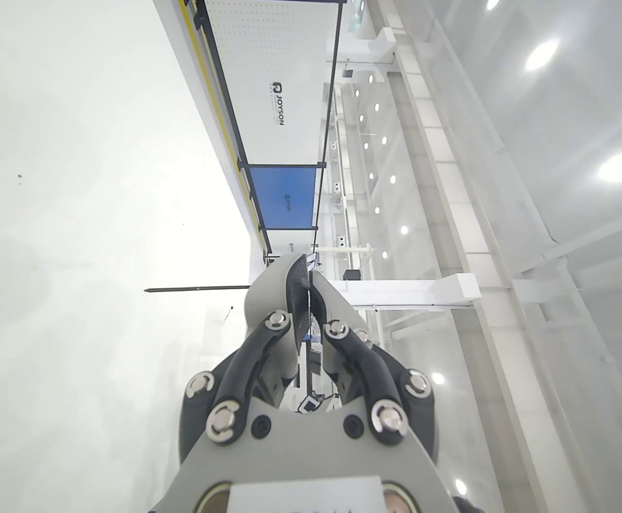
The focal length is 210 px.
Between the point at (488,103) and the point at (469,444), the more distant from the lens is the point at (488,103).
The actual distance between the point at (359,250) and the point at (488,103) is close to 2.98m.
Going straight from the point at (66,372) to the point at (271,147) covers 1.90m.
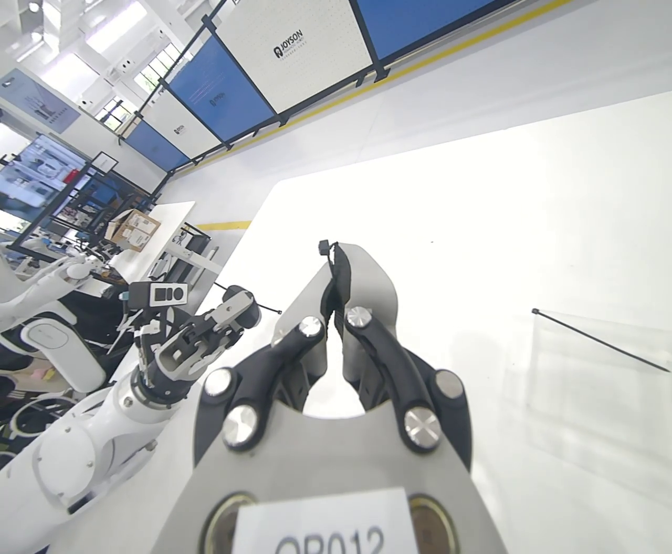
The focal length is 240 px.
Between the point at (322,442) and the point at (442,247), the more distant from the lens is the point at (442,247).
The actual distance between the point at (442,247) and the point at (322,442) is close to 0.34m.
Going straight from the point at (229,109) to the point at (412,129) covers 2.29m.
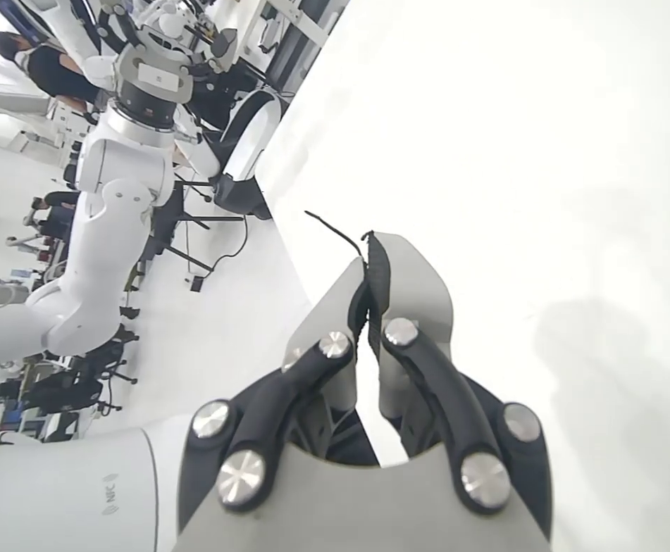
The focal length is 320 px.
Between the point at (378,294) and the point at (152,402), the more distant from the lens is the point at (152,402).
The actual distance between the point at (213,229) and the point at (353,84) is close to 2.88m.
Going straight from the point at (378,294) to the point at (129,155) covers 0.51m.
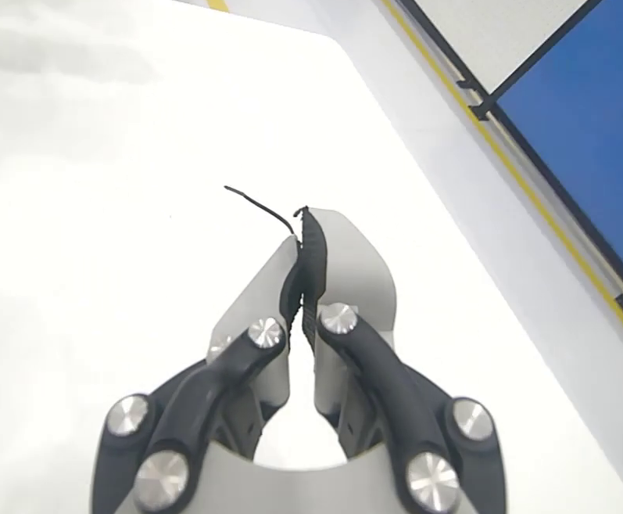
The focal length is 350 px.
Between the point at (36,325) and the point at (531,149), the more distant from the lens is the point at (531,149).
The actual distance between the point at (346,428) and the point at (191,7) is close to 0.52m.
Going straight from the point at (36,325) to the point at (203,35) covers 0.37m.
